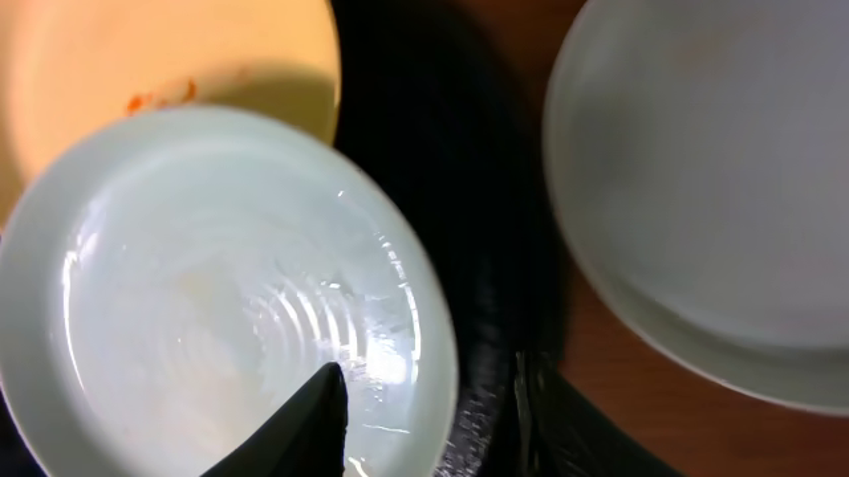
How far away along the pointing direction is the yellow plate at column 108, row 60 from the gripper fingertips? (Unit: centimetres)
15.1 cm
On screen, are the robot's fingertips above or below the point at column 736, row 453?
above
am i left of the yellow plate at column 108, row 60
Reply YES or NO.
NO
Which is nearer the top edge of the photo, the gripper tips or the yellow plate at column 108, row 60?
the yellow plate at column 108, row 60
